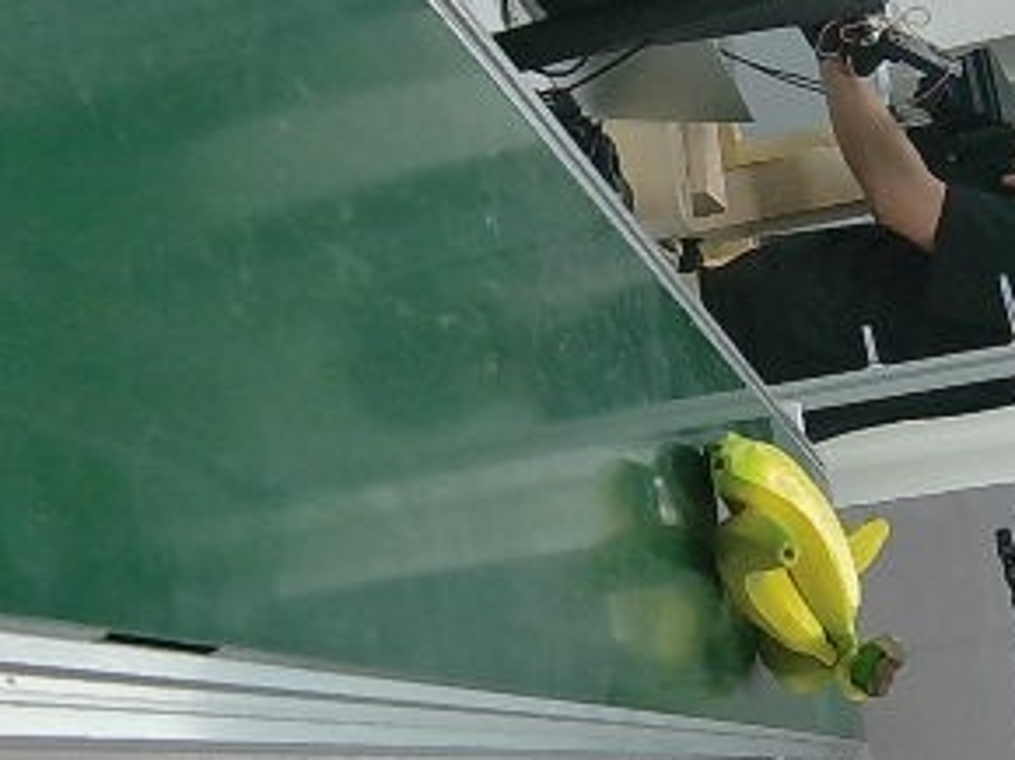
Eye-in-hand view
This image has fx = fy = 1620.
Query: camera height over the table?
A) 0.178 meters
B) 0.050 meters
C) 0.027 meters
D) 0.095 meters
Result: A)
